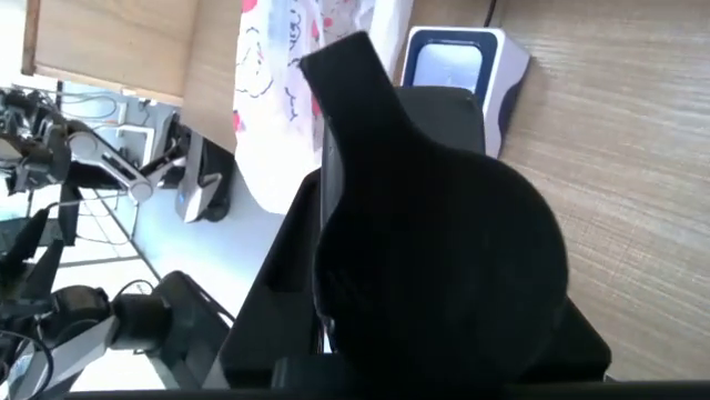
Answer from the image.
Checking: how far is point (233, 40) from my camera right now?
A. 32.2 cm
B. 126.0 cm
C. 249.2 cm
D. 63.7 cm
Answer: D.
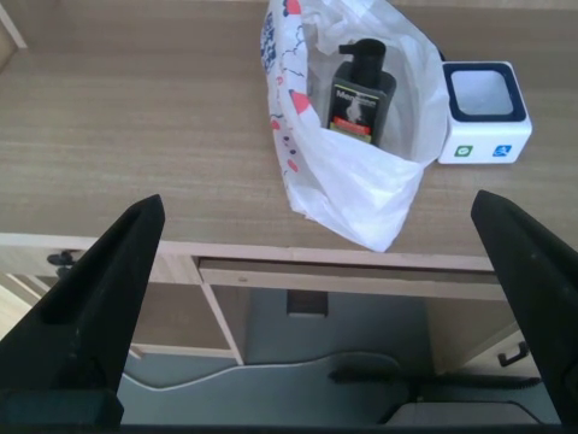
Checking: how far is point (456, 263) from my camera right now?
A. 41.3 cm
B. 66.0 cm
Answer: A.
